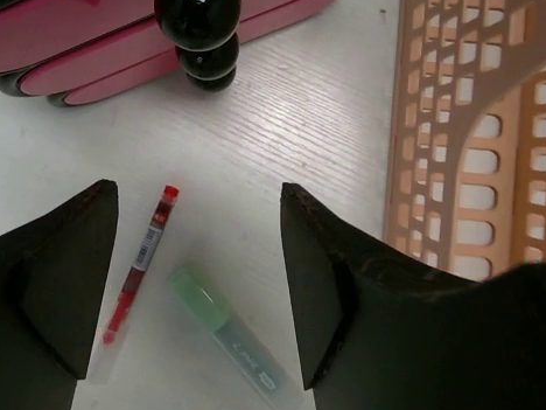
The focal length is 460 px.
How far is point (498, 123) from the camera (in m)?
0.303
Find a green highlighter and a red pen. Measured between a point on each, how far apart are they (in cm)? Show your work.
Green highlighter: pixel (228, 328), depth ≈ 29.3 cm
Red pen: pixel (140, 258), depth ≈ 30.3 cm
Difference across the image ≈ 7.2 cm
Depth difference = 30.3 − 29.3 = 1.0 cm
Total distance = √(difference across the image² + depth difference²) = √(7.2² + 1.0²) = 7.3 cm
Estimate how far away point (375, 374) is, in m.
0.065
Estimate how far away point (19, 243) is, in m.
0.091
